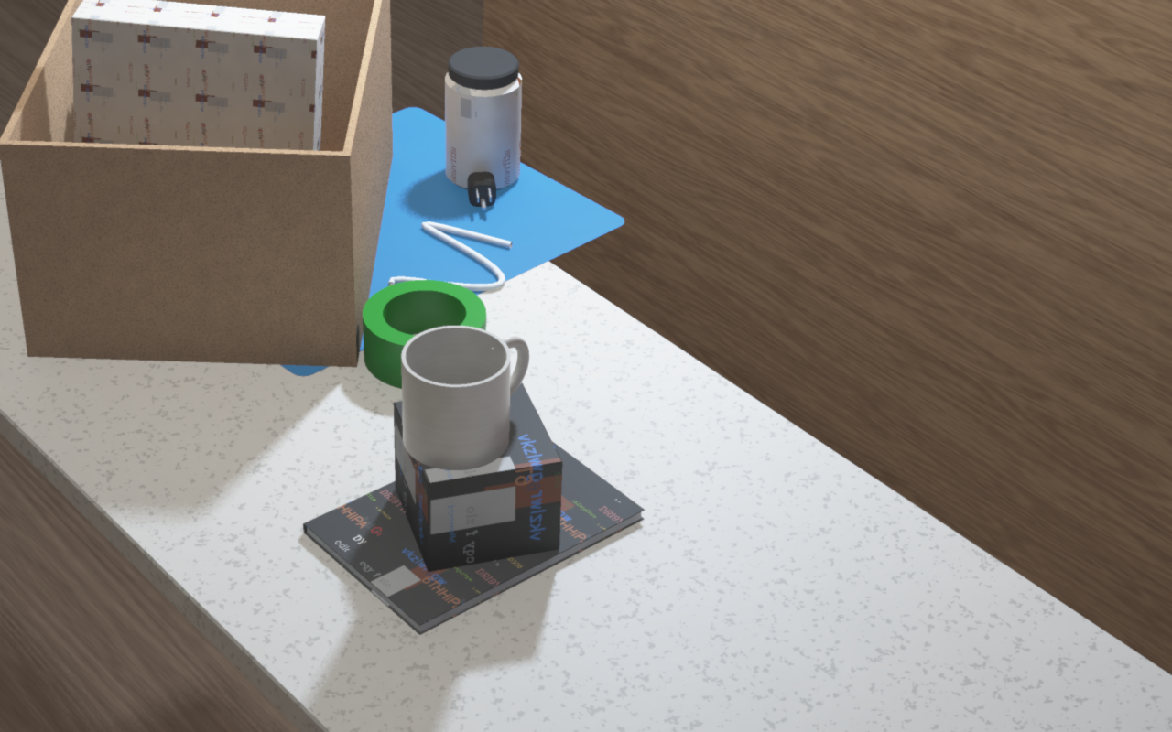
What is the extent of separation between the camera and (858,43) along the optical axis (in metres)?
2.143

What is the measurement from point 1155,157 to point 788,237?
522mm

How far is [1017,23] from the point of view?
197.1 cm

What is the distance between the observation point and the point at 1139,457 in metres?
2.043

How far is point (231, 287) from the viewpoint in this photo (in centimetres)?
188.5

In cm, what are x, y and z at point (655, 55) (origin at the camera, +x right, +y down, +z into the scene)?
(7.9, -35.3, 240.3)

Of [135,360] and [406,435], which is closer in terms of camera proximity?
[406,435]

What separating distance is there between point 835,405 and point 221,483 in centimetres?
83.3

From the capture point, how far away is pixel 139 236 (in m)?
1.855

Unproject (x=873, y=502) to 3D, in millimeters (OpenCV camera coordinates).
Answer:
(243, 116, 1794)

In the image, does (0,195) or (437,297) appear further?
(0,195)

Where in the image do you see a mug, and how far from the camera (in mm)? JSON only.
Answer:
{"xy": [459, 411], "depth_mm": 1615}

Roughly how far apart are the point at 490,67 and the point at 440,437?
62.7 centimetres

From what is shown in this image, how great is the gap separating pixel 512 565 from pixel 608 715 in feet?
0.574

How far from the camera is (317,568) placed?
5.572ft

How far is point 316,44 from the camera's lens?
1876mm

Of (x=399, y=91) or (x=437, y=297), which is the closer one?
(x=437, y=297)

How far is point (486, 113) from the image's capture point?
214.5cm
